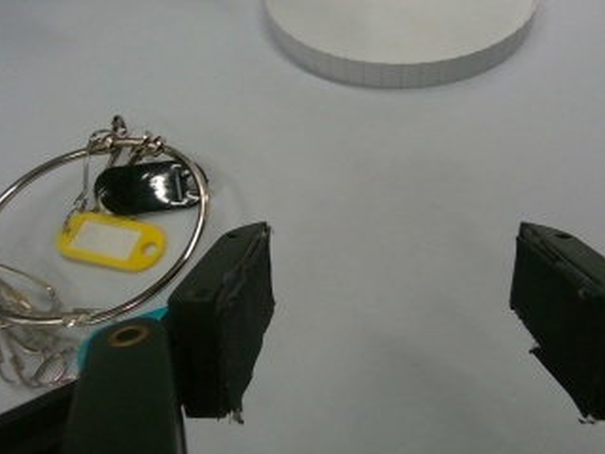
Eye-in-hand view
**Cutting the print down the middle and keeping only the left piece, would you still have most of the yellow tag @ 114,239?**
yes

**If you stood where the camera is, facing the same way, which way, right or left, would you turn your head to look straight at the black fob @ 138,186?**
left

